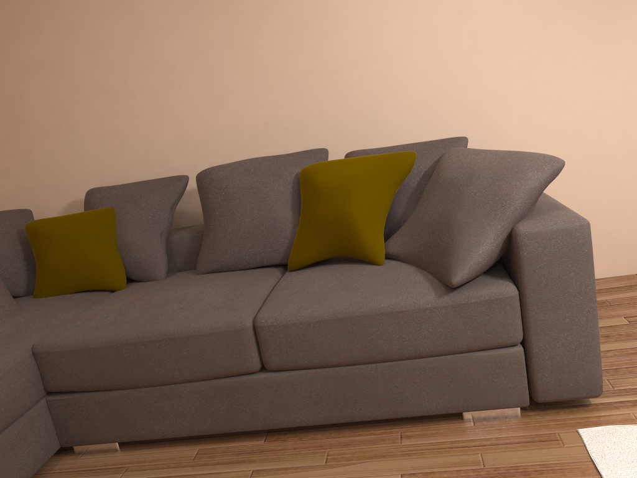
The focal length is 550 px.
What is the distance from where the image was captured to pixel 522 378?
2.09 m

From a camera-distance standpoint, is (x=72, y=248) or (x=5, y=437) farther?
(x=72, y=248)

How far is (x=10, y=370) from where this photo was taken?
223 centimetres

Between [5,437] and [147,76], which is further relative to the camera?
[147,76]

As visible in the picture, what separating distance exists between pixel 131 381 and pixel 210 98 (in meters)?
1.87

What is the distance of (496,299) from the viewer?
6.64 ft

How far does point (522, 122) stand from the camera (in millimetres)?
3238

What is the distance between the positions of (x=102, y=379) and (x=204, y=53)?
204 centimetres

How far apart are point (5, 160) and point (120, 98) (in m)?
0.96

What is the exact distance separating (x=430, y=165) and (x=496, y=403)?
113 centimetres

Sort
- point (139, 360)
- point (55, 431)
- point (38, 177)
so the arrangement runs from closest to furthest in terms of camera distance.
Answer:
1. point (139, 360)
2. point (55, 431)
3. point (38, 177)

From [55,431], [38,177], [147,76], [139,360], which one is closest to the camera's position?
[139,360]

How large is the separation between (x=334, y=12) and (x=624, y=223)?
2.13 meters

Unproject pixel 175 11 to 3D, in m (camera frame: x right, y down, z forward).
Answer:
(-0.87, -1.38, 3.36)

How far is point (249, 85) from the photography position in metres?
3.40

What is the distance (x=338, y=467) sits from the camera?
205cm

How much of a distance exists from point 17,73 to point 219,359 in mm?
2590

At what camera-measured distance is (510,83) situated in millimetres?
3194

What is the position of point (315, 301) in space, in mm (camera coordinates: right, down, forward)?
(-14, 251, 2218)

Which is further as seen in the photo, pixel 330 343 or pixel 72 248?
pixel 72 248

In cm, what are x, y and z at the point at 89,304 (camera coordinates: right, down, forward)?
(-119, 34, 286)

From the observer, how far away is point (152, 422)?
2.36 meters

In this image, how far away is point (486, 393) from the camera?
2123 mm
